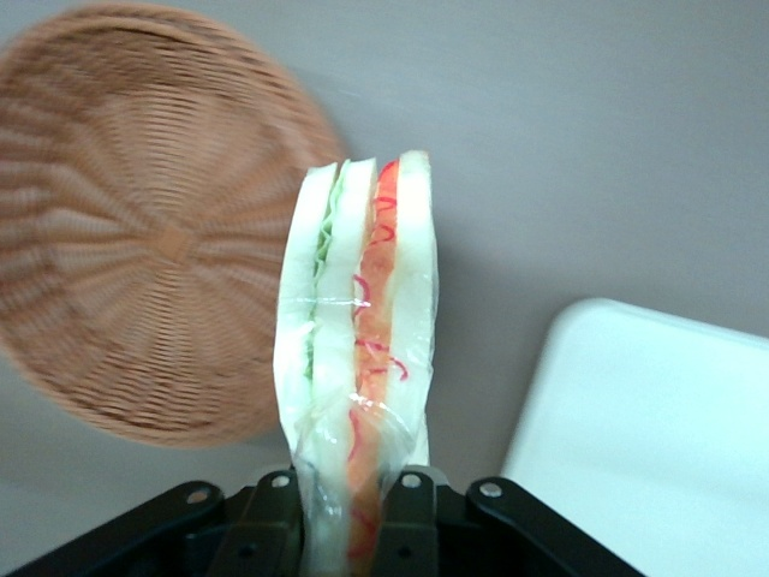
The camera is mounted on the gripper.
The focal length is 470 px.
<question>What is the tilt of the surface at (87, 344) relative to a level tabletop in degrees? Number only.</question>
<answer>43</answer>
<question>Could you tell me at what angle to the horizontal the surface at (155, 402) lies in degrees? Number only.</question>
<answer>54</answer>
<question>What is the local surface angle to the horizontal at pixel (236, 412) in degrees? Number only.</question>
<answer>57</answer>
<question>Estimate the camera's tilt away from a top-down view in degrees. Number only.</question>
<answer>14</answer>
